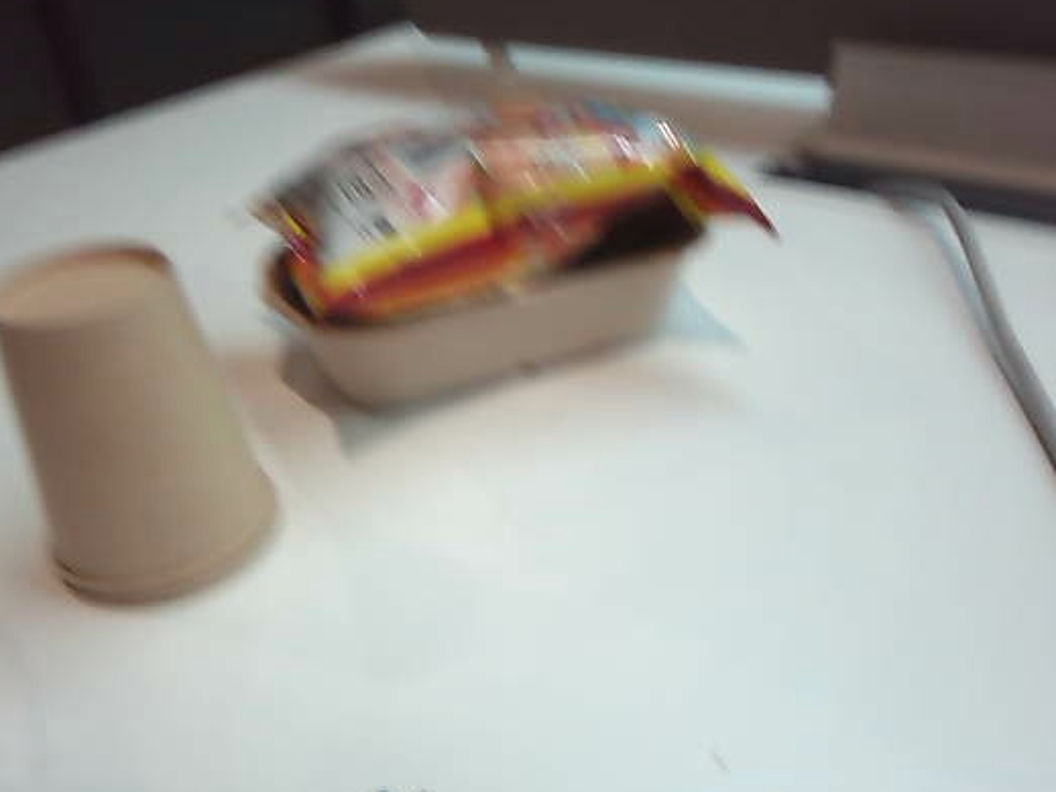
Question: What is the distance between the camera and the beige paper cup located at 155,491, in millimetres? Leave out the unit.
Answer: 277

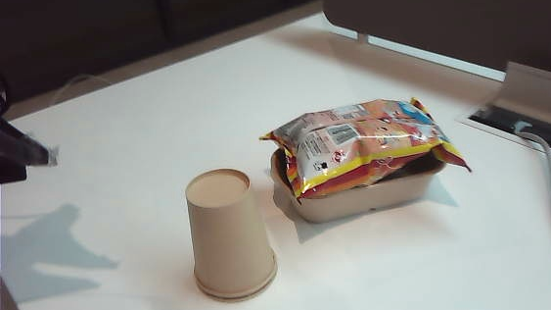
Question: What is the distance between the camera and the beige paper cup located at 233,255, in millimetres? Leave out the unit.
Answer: 367

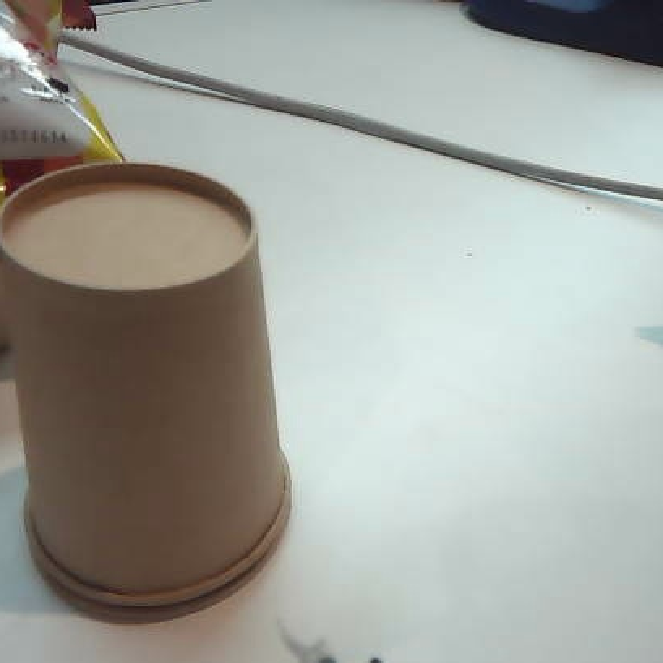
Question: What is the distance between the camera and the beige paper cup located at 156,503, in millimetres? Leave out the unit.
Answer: 178

